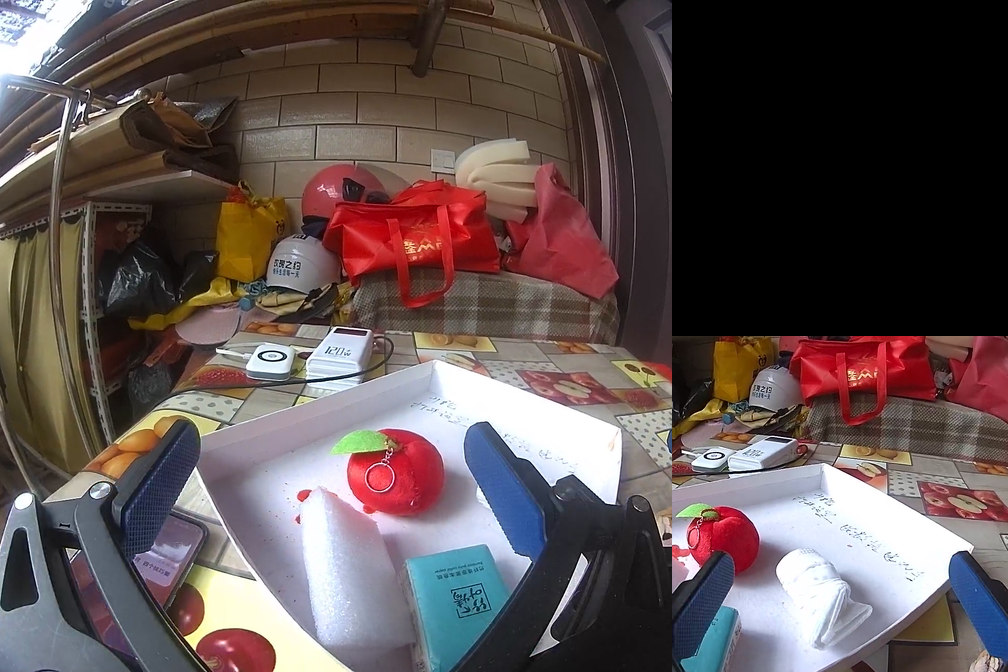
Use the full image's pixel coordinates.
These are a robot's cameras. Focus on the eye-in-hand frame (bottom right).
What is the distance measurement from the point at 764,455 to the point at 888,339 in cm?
48.8

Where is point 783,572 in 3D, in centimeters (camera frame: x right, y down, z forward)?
(-4.4, 5.4, 19.5)

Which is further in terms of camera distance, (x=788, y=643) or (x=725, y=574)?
(x=788, y=643)

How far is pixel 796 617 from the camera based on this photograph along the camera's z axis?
0.602 ft

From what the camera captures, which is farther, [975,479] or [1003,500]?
[975,479]

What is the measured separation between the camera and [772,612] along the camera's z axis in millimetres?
184

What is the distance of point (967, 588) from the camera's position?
91 millimetres

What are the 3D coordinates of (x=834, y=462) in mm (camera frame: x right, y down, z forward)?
(-10, -82, 507)

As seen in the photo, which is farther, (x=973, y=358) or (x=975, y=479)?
(x=973, y=358)

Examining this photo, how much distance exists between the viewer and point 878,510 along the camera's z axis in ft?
1.00

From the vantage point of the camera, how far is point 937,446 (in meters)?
0.67

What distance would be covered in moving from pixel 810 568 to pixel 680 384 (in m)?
0.98

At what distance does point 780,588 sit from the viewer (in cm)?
20.8

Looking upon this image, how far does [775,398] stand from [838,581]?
29.18 inches

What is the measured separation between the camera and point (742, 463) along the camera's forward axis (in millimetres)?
374

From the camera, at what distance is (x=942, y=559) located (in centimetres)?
23.9

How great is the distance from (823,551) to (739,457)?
0.715 feet

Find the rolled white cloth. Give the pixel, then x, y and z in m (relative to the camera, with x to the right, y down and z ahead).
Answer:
(821, 591), at (-0.012, 0.058, 0.163)

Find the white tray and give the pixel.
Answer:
(885,504)
